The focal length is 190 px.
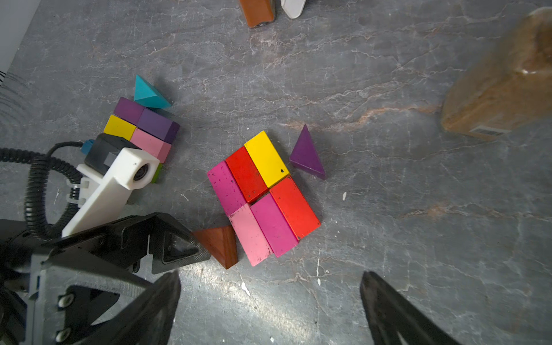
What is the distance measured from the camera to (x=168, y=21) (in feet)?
1.092

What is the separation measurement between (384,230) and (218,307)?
20.5 centimetres

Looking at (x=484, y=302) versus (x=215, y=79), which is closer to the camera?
(x=484, y=302)

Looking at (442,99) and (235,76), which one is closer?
(442,99)

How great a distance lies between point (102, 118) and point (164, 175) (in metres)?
0.174

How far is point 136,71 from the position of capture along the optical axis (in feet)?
1.095

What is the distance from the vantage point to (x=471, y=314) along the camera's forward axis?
0.171 meters

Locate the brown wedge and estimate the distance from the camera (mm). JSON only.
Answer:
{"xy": [219, 245], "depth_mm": 211}

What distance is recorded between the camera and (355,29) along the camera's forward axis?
243mm

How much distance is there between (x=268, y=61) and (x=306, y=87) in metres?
0.068

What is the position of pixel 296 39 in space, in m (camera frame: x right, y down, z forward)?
(0.035, -0.167, 0.262)

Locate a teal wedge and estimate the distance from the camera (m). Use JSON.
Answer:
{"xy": [147, 93], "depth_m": 0.276}

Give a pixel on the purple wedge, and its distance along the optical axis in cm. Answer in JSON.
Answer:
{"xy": [308, 154], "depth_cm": 20.3}

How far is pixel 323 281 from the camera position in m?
0.206

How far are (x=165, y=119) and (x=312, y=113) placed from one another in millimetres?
206

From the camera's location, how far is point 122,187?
18.2cm

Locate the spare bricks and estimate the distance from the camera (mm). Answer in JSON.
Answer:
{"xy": [143, 128], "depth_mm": 287}

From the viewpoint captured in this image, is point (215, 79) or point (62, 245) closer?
point (62, 245)

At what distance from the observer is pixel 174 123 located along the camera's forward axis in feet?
0.914

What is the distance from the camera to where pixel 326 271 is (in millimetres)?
207

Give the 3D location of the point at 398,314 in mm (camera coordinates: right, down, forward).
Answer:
(46, 48, 69)

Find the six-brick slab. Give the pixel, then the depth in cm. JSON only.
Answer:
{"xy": [262, 197], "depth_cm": 23.5}
